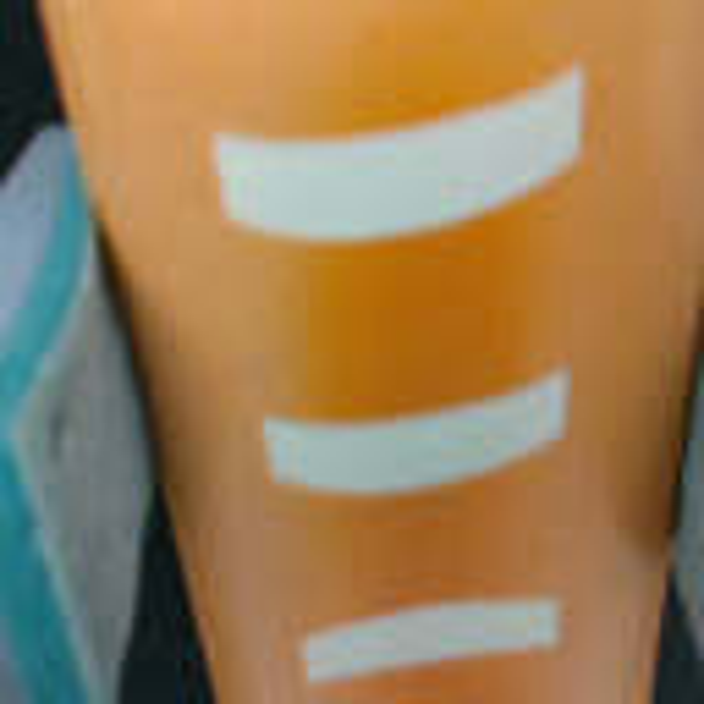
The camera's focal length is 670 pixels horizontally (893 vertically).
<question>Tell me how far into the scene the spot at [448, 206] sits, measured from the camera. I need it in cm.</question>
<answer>6.4</answer>
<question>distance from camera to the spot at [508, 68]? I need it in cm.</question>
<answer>6.0</answer>
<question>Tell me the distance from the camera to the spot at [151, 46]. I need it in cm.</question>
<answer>6.1</answer>
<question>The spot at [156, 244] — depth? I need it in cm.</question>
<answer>7.1</answer>
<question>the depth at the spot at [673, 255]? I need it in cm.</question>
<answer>7.3</answer>
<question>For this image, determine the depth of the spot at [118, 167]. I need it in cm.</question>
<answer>7.0</answer>
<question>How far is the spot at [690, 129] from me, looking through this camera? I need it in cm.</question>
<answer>6.7</answer>
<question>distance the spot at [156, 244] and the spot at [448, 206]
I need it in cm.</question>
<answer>3.1</answer>
